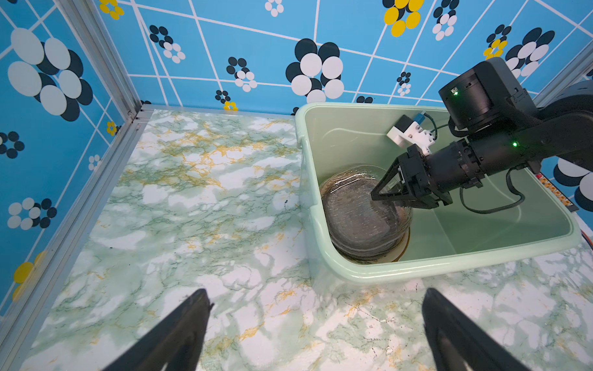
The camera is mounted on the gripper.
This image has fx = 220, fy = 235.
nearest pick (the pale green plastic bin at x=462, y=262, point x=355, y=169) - The pale green plastic bin at x=462, y=262
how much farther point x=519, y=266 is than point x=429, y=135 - 0.096 m
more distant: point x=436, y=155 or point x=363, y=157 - Point x=363, y=157
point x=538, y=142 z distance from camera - 0.205 m
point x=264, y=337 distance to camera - 0.330 m
